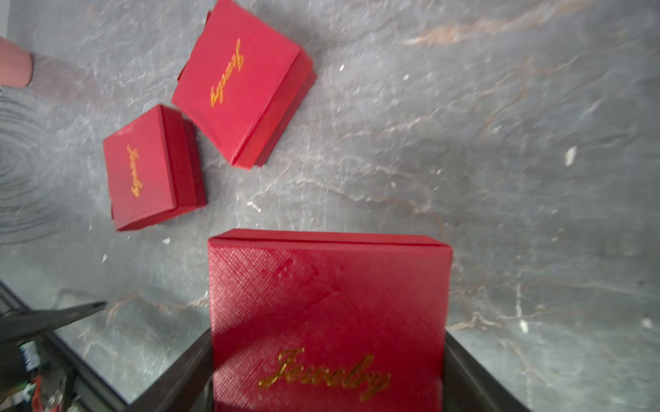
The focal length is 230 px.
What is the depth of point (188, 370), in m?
0.070
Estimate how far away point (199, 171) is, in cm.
21.6
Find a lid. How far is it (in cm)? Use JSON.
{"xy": [328, 295], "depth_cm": 7.6}
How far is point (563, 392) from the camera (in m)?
0.122
